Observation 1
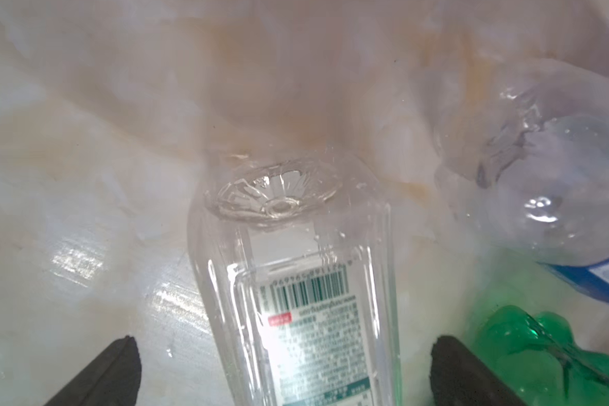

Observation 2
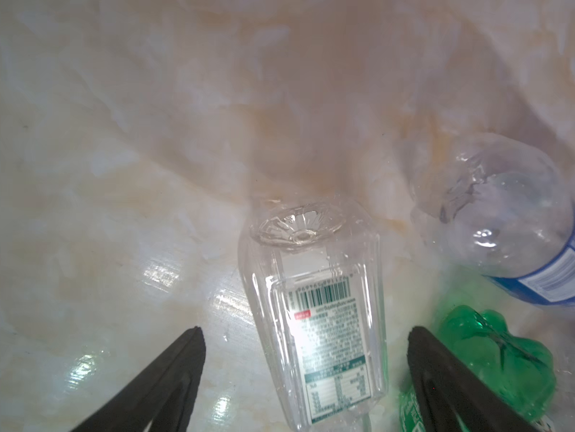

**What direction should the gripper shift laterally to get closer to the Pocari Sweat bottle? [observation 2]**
right

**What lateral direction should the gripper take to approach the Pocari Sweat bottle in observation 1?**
right

